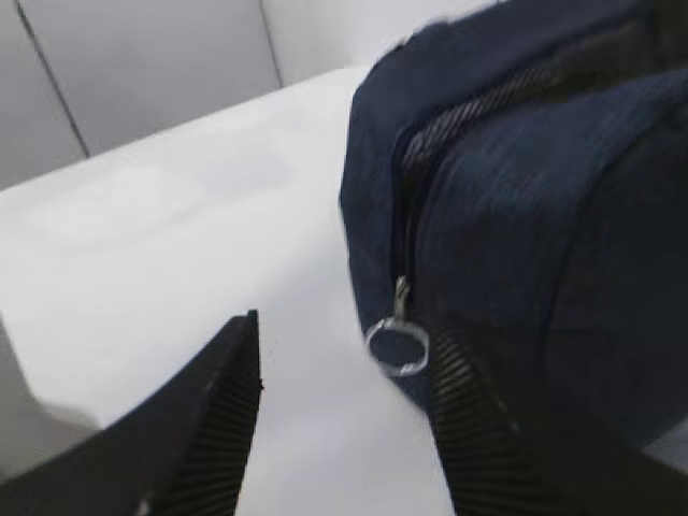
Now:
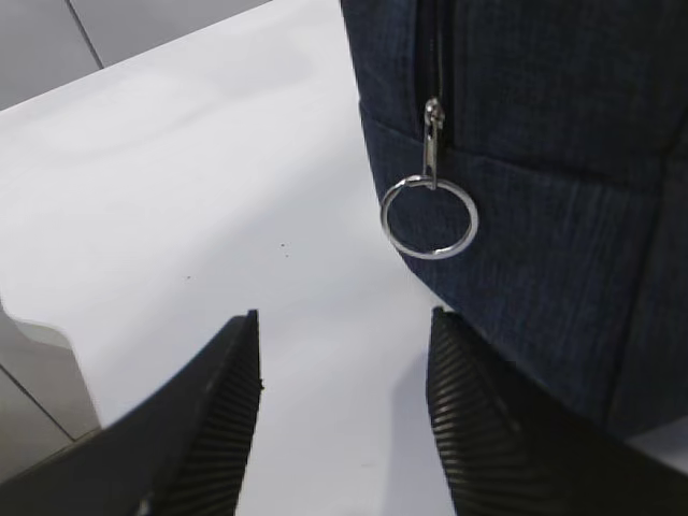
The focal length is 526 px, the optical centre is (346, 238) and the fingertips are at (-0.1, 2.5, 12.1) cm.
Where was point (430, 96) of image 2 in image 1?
[400, 274]
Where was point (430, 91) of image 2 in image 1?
[400, 271]
